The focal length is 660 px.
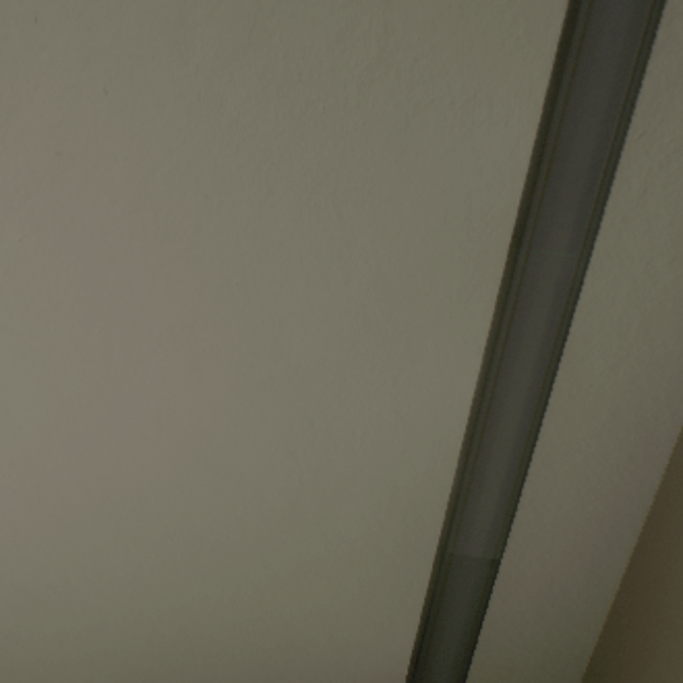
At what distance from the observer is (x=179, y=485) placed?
1097mm

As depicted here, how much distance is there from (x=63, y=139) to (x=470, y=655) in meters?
1.05

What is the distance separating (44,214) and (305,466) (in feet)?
1.78

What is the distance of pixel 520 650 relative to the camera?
1.19 m

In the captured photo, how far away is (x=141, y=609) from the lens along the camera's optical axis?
119cm

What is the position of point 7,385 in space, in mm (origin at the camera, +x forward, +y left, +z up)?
(1049, 534, -76)

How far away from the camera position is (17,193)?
37.5 inches

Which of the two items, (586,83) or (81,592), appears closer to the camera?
(586,83)

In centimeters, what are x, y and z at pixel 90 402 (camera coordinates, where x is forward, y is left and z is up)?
(105, 40, -10)

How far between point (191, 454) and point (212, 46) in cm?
60

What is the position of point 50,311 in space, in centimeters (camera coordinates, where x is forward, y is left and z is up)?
(101, 44, 4)

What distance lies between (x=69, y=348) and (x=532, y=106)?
2.46ft

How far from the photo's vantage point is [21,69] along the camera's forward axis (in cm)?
90

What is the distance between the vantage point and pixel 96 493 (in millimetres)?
1108

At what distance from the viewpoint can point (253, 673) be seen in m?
1.23

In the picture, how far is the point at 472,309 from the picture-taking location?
981 millimetres

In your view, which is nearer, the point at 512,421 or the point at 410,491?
the point at 512,421

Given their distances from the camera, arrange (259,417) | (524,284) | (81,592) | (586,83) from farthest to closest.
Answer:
(81,592)
(259,417)
(524,284)
(586,83)

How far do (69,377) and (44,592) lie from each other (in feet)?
1.48

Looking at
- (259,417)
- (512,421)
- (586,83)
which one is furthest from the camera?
(259,417)

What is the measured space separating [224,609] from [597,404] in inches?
29.4

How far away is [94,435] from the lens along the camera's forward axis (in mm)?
1072

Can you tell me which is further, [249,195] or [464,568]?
[464,568]
